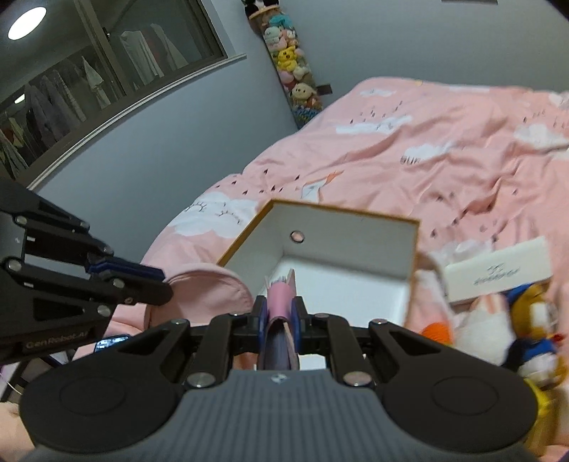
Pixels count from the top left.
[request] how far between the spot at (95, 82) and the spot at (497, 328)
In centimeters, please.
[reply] About 146.6 centimeters apart.
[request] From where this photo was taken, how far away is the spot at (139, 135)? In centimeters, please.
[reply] Looks like 96.7 centimeters.
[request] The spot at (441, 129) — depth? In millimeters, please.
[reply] The spot at (441, 129) sits about 445 millimeters away.
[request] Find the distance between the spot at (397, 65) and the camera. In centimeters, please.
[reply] 104.9 centimeters, roughly.
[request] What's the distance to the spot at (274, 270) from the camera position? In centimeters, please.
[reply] Somewhere near 38.8 centimeters.
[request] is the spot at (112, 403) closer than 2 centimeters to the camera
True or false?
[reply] false
